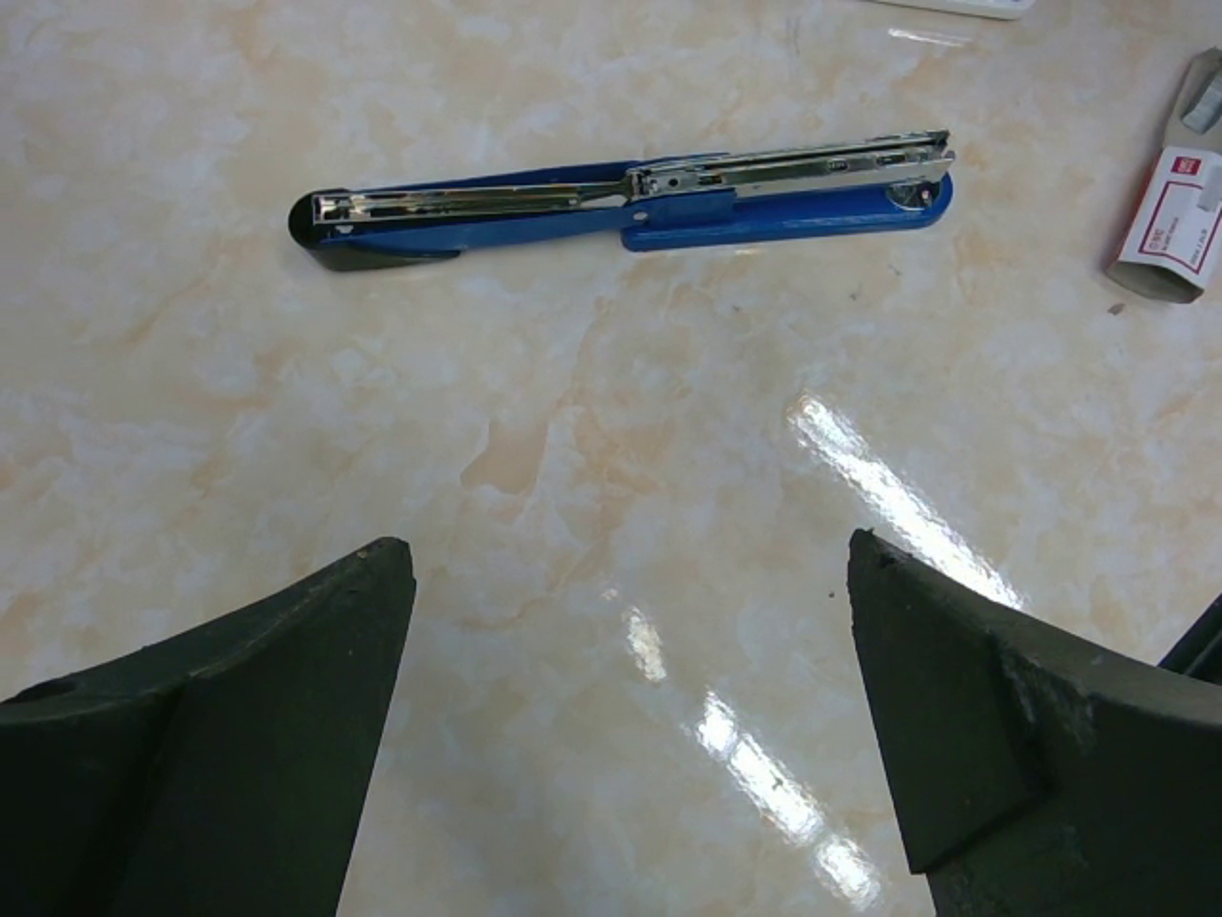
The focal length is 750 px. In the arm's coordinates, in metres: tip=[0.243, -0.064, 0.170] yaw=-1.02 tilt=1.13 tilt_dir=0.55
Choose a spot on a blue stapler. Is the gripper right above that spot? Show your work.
Blue stapler: pixel (888, 182)
Where the gripper would land: (626, 606)
Error right in the image ≈ 0.115 m
Error up in the image ≈ 0.179 m
Image right, in the arm's axes = (cos(yaw), sin(yaw)) = (cos(-1.02), sin(-1.02)) = (0.523, -0.852)
Image up, in the arm's axes = (-sin(yaw), cos(yaw)) = (0.852, 0.523)
Move = error right × image right + error up × image up = 0.115 × (0.523, -0.852) + 0.179 × (0.852, 0.523) = (0.213, -0.004) m
New position = tip + move = (0.243, -0.064) + (0.213, -0.004) = (0.456, -0.068) m
Length of the move = √(0.213² + (-0.004)²) = 0.213 m
Lined up (within 0.02 m)? 0.213 ≥ 0.02, so no
